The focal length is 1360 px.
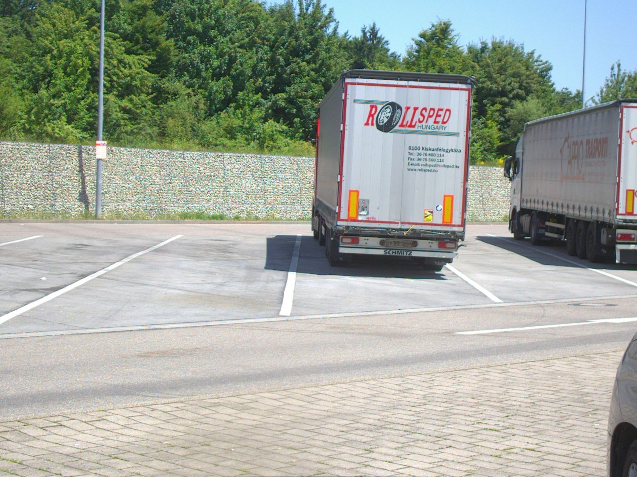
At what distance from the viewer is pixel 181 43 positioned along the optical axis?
55181mm

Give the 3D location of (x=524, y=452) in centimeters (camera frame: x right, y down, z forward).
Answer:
(121, 126, 806)

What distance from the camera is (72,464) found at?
23.9 feet

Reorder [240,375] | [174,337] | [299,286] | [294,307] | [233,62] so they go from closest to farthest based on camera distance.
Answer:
1. [240,375]
2. [174,337]
3. [294,307]
4. [299,286]
5. [233,62]

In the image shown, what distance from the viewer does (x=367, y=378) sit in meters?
11.8

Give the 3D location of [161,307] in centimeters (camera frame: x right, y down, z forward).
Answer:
(-223, 97, 1932)

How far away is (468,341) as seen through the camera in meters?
15.5

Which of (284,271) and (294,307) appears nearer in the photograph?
(294,307)

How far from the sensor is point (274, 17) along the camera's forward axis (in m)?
59.3

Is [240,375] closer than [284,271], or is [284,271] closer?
[240,375]

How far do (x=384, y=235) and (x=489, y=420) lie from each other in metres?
19.0

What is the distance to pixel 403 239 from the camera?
2694 cm

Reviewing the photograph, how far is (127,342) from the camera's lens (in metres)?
15.0

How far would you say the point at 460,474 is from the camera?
7350mm

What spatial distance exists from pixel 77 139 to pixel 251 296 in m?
30.2

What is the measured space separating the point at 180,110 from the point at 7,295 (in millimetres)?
34999

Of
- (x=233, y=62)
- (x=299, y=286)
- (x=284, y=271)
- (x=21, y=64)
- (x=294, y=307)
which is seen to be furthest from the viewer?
(x=233, y=62)

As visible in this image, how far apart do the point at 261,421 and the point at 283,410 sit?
471 millimetres

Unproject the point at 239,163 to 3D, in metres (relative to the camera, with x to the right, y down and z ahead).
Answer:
(-3.08, -2.91, 53.39)

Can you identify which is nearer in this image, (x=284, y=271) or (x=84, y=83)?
(x=284, y=271)

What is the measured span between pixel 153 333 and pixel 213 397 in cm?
574

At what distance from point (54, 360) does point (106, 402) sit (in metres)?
3.03

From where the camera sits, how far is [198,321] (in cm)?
1793
